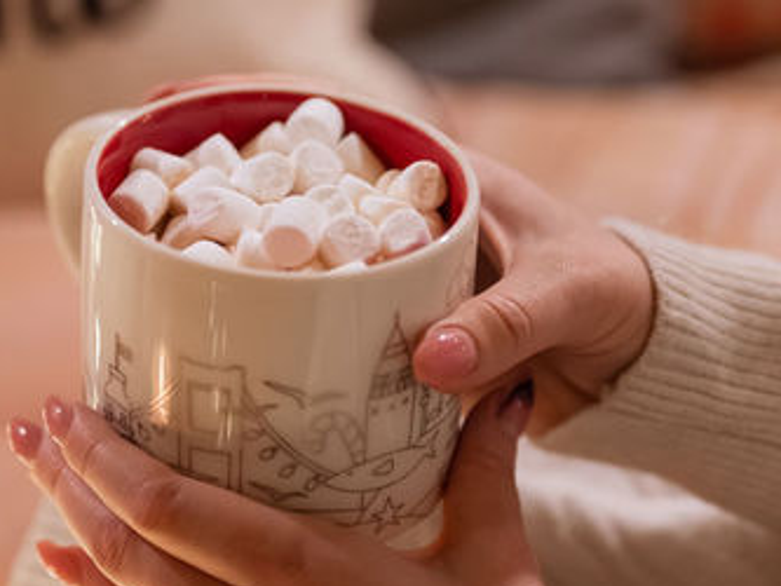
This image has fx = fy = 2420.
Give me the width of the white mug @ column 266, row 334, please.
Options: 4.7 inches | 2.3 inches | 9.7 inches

4.7 inches

